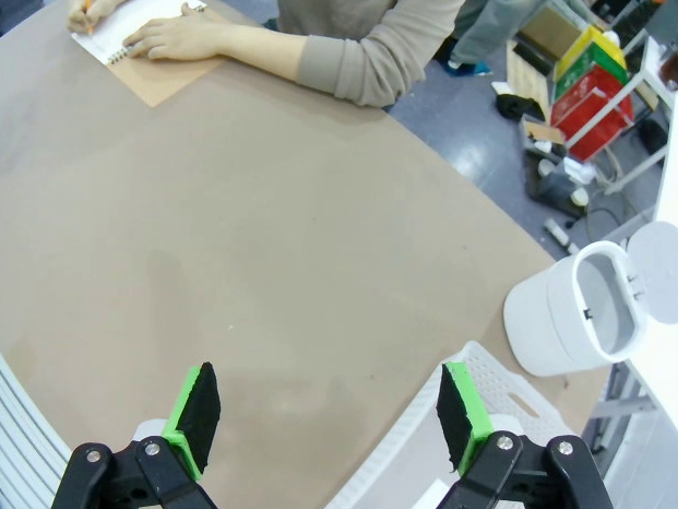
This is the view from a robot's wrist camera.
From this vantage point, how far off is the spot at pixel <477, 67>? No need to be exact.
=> 194 cm.
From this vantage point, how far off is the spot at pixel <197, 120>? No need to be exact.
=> 49 cm.
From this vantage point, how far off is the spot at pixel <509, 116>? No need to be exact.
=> 187 cm.
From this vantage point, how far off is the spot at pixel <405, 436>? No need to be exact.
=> 35 cm.
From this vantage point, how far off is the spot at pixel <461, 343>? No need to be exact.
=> 45 cm.
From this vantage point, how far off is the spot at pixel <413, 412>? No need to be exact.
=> 38 cm.
